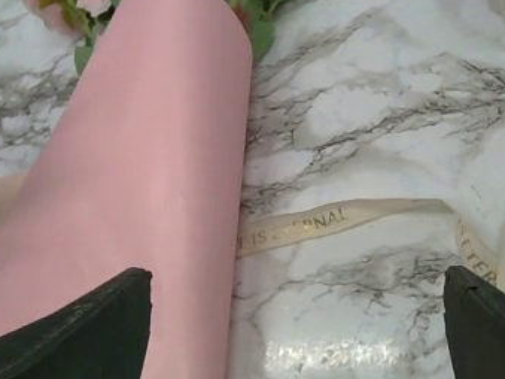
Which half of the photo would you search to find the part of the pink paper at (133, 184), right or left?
left
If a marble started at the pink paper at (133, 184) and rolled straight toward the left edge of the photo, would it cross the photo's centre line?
no
